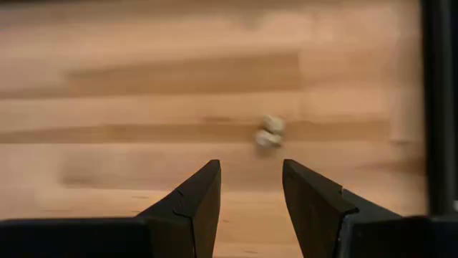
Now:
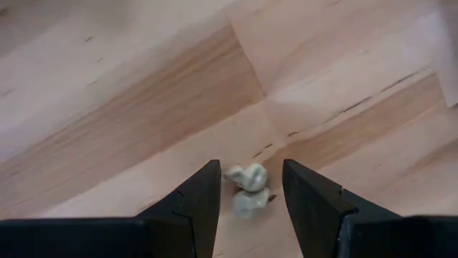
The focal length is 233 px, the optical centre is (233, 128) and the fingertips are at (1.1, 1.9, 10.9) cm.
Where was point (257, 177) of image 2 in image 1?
[277, 125]
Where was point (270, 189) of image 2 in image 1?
[282, 137]
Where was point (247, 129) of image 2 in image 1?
[283, 101]
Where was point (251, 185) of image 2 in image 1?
[273, 127]
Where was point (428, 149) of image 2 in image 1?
[376, 159]
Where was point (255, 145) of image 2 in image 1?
[281, 111]
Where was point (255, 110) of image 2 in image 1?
[292, 95]
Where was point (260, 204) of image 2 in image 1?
[272, 140]
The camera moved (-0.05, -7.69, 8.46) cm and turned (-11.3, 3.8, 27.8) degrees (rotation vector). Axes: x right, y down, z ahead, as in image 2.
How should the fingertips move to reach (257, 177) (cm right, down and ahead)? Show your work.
Same point in image 1: (277, 125)
Lens distortion: small
Without the rotation = (277, 125) rotated by (11.3, -3.8, -27.8) degrees = (245, 63)
Disparity in y = 63 - 177 = -114 px
Pixels from centre = 63 - 128 = -65 px
Depth = (focal length · move down - pixels from centre · move ahead) / disparity = (233 · (-7.69) - (-65) · 8.46) / (-114) = (-1791.77 - (-549.9)) / (-114) = -1241.87 / (-114) = 10.9 cm
Right of the camera = (x - centre x) · depth / focal length = (257 - 233) · 10.9 / 233 = 1.1 cm
Down from the camera = (y - centre y) · depth / focal length = (177 - 128) · 10.9 / 233 = 2.3 cm
From the fingertips = (right, down, depth) - fingertips = (1.1, 2.3, 10.9) - (1.1, 1.9, 10.9) = (0.0, 0.4, 0.0) cm
Between the fingers? yes
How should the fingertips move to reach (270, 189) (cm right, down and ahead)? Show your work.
Same point in image 1: (282, 137)
Lens distortion: small
Without the rotation = (282, 137) rotated by (11.3, -3.8, -27.8) degrees = (255, 72)
Disparity in y = 72 - 189 = -117 px
Pixels from centre = 72 - 128 = -56 px
Depth = (focal length · move down - pixels from centre · move ahead) / disparity = (233 · (-7.69) - (-56) · 8.46) / (-117) = (-1791.77 - (-473.76)) / (-117) = -1318.01 / (-117) = 11.3 cm
Right of the camera = (x - centre x) · depth / focal length = (270 - 233) · 11.3 / 233 = 1.8 cm
Down from the camera = (y - centre y) · depth / focal length = (189 - 128) · 11.3 / 233 = 3.0 cm
From the fingertips = (right, down, depth) - fingertips = (1.8, 3.0, 11.3) - (1.1, 1.9, 10.9) = (0.7, 1.1, 0.4) cm
Between the fingers? maybe
